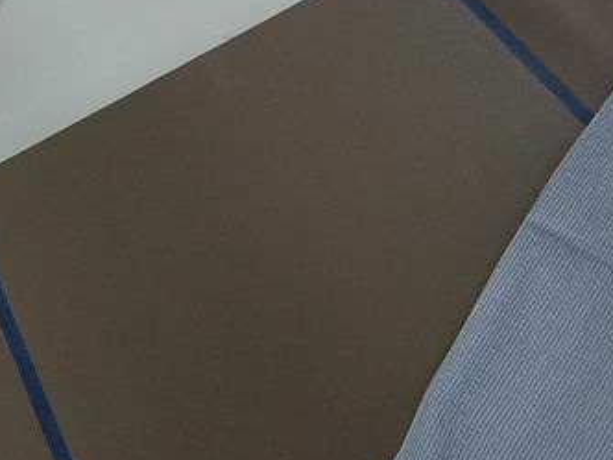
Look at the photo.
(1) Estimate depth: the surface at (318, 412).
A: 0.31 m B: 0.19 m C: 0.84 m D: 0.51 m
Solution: D: 0.51 m
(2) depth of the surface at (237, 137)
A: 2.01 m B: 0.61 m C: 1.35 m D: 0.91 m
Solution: B: 0.61 m
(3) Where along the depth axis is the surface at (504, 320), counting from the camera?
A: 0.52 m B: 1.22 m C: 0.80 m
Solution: A: 0.52 m
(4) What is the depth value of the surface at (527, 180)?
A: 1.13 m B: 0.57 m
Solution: B: 0.57 m
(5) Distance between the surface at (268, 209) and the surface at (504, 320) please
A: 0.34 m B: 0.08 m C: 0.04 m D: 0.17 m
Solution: D: 0.17 m
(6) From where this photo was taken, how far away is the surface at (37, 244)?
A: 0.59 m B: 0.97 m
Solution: A: 0.59 m
